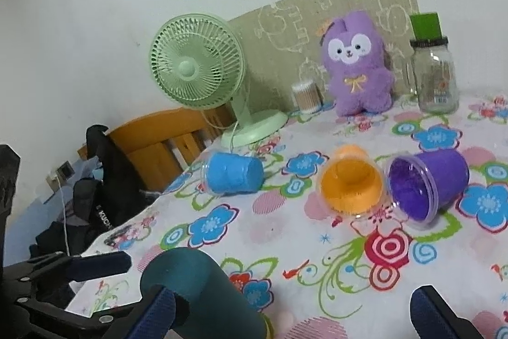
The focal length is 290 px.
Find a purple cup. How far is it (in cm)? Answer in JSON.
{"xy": [438, 175], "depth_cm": 24.4}
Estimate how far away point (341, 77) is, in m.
0.527
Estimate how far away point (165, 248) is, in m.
0.402
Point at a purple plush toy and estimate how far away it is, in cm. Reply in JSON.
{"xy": [362, 83], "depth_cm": 51.0}
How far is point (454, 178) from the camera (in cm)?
25.4
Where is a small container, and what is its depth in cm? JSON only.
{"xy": [431, 64], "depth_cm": 40.7}
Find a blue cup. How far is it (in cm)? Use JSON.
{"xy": [226, 172], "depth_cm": 41.8}
